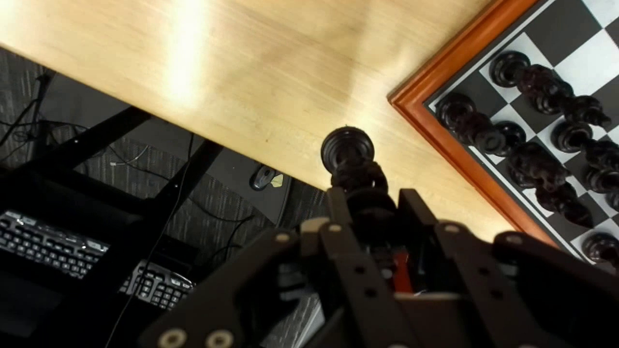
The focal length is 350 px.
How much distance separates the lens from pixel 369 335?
7.2cm

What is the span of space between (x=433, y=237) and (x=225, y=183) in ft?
4.147

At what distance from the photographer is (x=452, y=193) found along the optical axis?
35.7cm

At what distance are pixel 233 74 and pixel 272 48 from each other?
4.3 cm

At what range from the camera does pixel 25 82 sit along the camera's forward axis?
4.421ft

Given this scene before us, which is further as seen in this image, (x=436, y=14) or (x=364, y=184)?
(x=436, y=14)

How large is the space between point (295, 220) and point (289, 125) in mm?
1253

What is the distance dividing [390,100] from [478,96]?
0.071 meters

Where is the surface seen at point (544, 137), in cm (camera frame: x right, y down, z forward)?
(20.2, -3.2, 30.6)

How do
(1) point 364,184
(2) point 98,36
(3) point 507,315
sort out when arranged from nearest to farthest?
(3) point 507,315
(1) point 364,184
(2) point 98,36

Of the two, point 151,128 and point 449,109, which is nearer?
point 449,109

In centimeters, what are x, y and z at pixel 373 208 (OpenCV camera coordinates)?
(2.9, 1.5, 16.0)

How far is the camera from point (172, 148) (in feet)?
4.541

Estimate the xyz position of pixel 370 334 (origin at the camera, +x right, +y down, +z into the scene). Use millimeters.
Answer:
(12, 33, 72)

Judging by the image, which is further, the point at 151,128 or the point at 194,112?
the point at 151,128

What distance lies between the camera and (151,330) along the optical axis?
0.081 m

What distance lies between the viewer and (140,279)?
0.733m

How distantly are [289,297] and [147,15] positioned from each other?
0.968 feet

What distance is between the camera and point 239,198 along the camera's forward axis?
156.1cm

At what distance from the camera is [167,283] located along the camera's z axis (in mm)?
766

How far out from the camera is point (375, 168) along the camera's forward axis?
18.5cm

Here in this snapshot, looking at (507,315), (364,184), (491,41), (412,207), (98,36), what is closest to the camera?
(507,315)

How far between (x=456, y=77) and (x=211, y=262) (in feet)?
5.451
